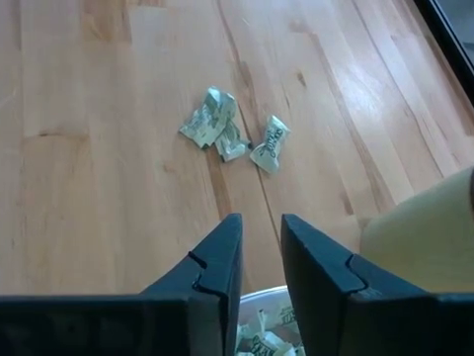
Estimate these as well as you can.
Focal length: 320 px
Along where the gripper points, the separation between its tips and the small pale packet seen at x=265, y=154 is 17.4 centimeters.
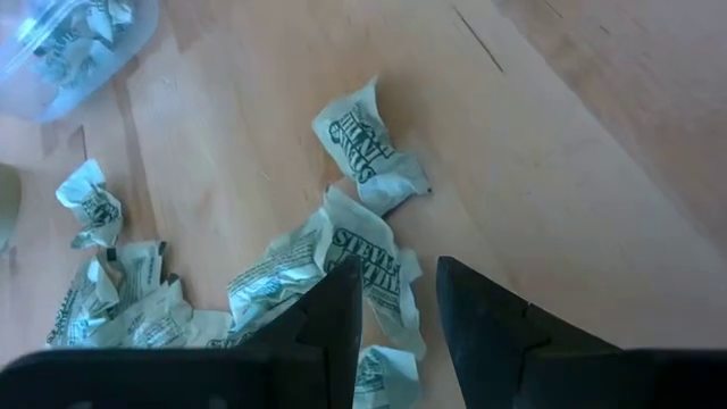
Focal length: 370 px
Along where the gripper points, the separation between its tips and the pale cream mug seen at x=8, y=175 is 14.3 centimeters.
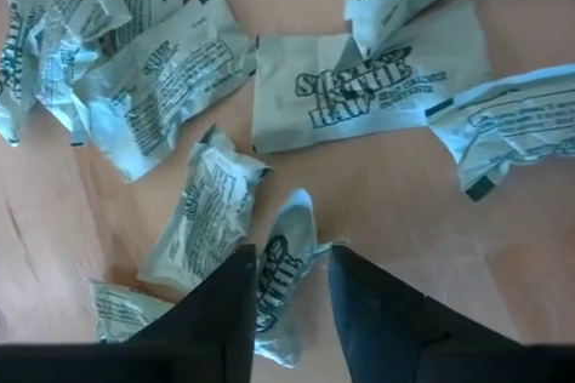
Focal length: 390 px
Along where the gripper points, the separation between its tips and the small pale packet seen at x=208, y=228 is 1.0 centimeters.
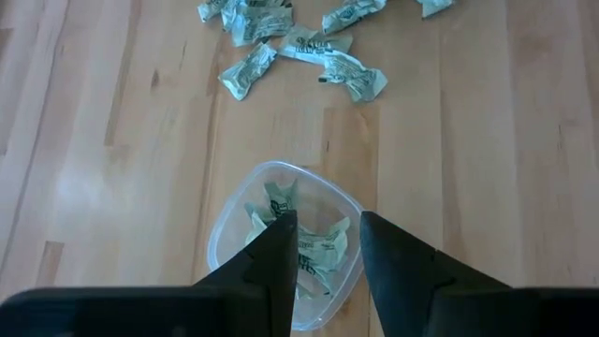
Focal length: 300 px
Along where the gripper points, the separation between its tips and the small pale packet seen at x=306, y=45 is 17.6 centimeters.
